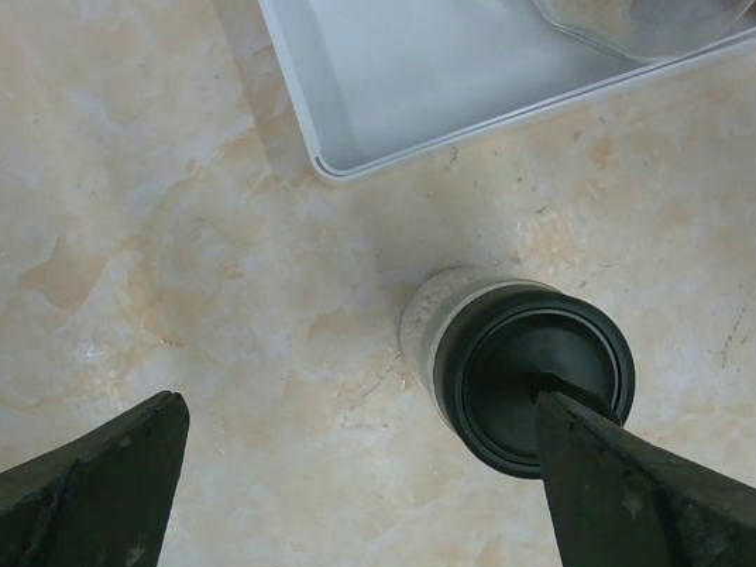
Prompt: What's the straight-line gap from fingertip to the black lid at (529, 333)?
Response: 7cm.

